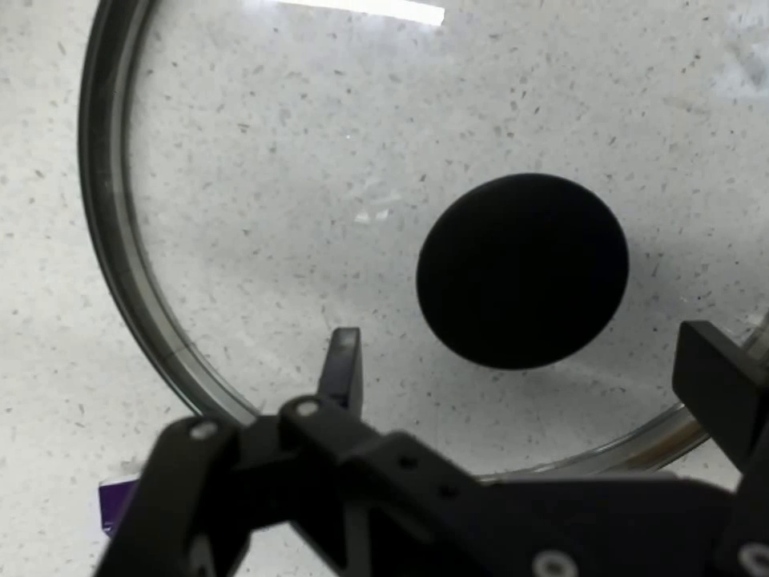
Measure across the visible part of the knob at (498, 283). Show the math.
True size ~ 5.9 cm
Edge pixels: (425, 320), (618, 223)
Size in the image = sqrt((618 - 425)**2 + (320 - 223)**2) = 216 px
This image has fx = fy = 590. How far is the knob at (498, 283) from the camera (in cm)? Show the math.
Depth = focal length * true size / size in the image = 590 * 5.9 / 216 = 16.1 cm
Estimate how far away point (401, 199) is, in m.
0.221
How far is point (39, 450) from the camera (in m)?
0.262
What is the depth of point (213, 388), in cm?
24.1
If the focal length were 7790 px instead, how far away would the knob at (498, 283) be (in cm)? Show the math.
Depth = focal length * true size / size in the image = 7790 * 5.9 / 216 = 212.8 cm
